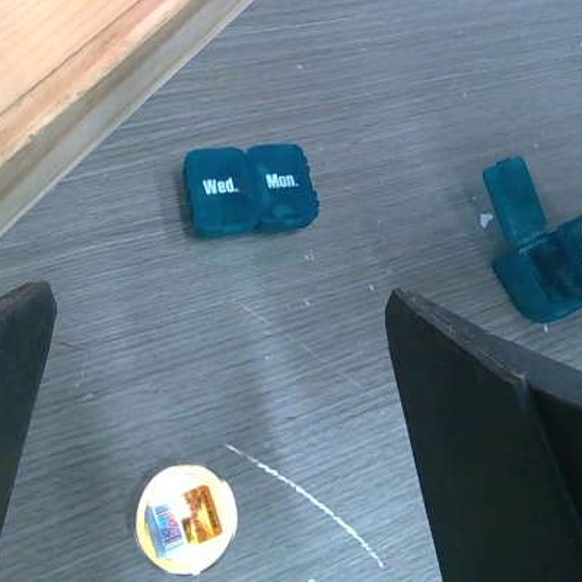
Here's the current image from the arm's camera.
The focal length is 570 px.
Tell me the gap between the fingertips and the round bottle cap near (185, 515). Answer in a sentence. Measured at the fingertips, my distance to the round bottle cap near (185, 515) is 104 millimeters.
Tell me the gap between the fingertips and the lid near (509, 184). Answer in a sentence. Measured at the fingertips, my distance to the lid near (509, 184) is 197 millimeters.
